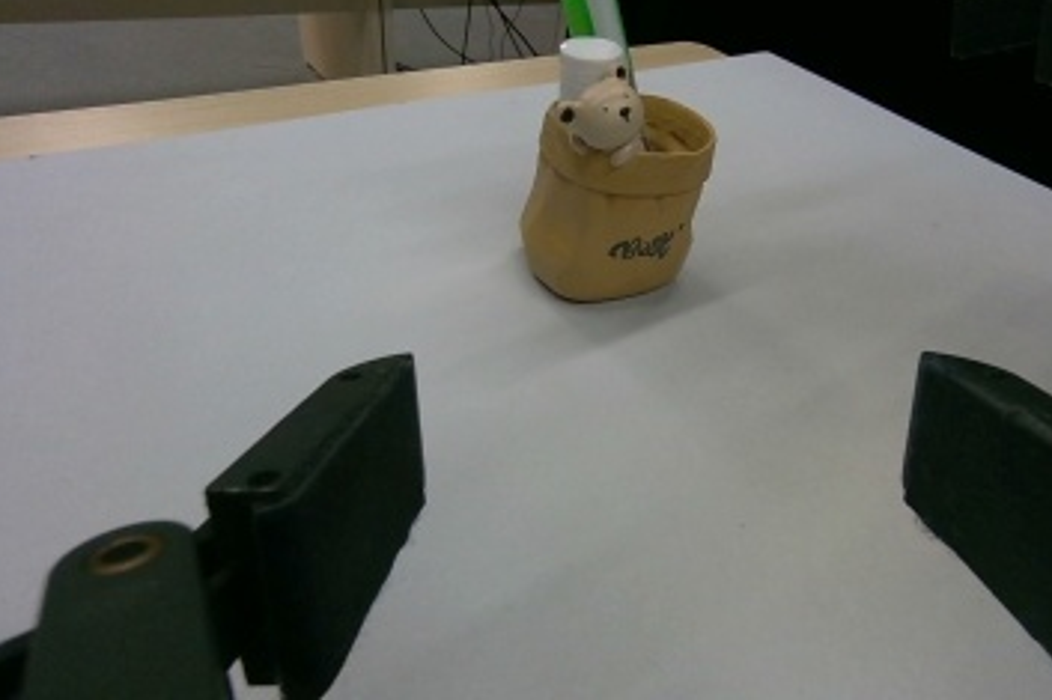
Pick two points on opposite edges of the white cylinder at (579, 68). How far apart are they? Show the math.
Physical size ≈ 2.1 cm
Edges: (561, 68), (612, 68)
Size in pixels = 612 − 561 = 51 px
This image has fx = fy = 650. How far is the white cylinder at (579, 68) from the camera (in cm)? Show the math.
Depth = focal length × physical size / size in pixels = 650 × 2.1 / 51 = 26.8 cm
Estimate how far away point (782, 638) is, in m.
0.20
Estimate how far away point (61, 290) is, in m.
0.26
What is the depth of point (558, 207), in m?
0.28
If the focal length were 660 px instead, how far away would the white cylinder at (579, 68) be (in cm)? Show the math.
Depth = focal length × physical size / size in pixels = 660 × 2.1 / 51 = 27.2 cm
